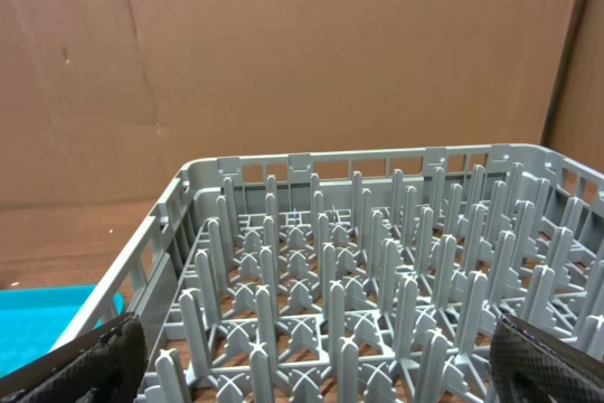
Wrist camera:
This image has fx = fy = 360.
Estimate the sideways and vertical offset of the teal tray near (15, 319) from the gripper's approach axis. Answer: 29.9 centimeters to the left; 18.3 centimeters down.
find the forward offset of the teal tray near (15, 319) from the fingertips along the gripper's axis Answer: 20.0 centimeters.
